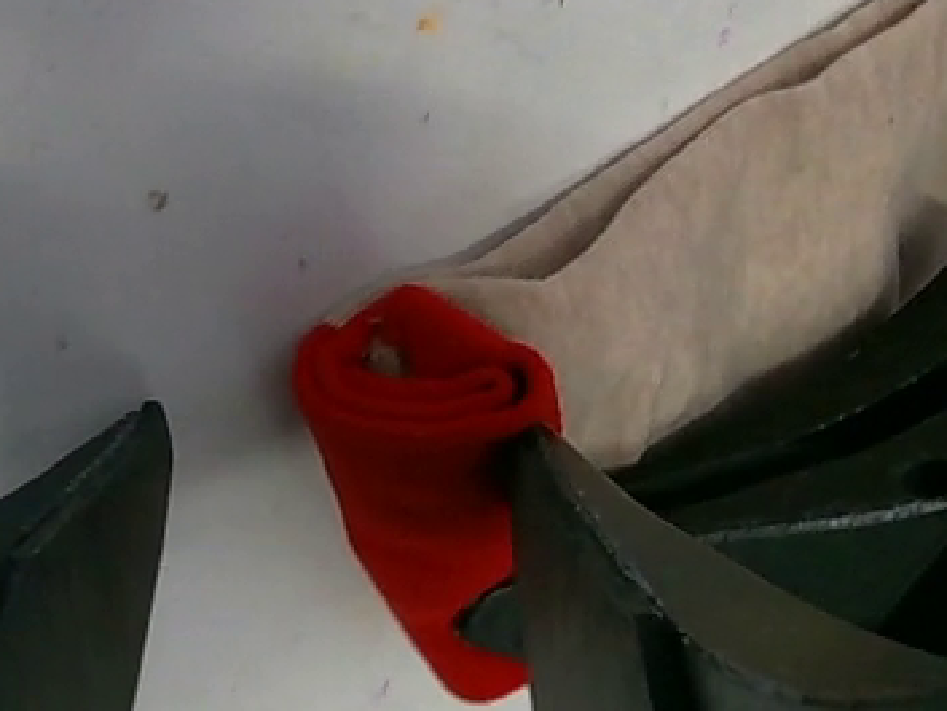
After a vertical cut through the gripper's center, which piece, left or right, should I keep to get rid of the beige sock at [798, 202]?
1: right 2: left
2
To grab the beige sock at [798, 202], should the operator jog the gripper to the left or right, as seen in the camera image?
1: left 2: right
2
